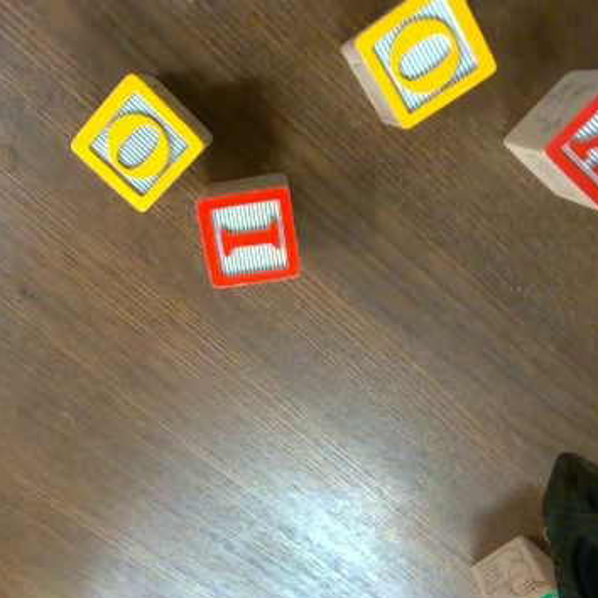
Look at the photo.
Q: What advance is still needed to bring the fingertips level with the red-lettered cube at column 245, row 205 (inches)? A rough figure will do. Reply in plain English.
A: The fingertips would draw level with the red-lettered cube at column 245, row 205 after a forward move of 4 inches.
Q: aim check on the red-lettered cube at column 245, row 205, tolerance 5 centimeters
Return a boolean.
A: True
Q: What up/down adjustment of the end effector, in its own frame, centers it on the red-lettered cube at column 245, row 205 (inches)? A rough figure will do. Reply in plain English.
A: For the arm to point straight at the red-lettered cube at column 245, row 205, its up/down shift in the gripper's own frame is 1 inch up.
